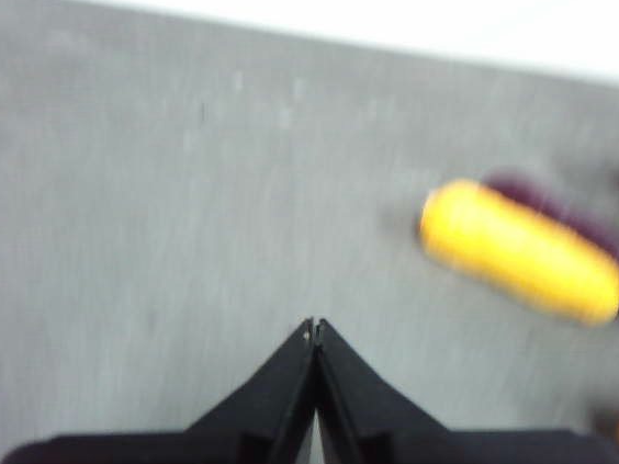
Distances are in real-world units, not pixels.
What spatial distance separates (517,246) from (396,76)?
35.5 centimetres

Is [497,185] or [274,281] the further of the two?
[497,185]

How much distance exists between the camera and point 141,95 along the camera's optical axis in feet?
1.51

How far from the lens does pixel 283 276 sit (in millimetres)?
305

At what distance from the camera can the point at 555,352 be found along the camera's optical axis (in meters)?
0.29

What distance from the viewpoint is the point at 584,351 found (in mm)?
299

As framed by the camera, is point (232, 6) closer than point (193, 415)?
No

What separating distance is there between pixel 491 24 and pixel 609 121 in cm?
20.4

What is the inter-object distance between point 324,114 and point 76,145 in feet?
0.75

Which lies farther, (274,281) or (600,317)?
(600,317)

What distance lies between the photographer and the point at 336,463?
9.6 cm

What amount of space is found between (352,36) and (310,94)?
20.8 cm

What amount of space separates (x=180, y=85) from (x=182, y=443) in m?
0.48

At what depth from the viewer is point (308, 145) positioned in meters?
0.44

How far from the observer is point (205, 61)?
549mm

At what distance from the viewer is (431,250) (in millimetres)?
351

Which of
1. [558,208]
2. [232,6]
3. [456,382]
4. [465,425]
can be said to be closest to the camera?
[465,425]

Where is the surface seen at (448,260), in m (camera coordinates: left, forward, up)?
(-0.097, 0.346, -0.020)

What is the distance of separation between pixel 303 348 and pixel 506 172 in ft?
1.33

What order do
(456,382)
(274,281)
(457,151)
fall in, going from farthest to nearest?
(457,151) → (274,281) → (456,382)

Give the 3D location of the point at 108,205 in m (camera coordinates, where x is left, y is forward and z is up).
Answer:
(0.132, 0.330, 0.017)

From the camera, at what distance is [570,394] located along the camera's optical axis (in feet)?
0.89

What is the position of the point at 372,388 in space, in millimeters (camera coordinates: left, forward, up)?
(-12, 92, -29)
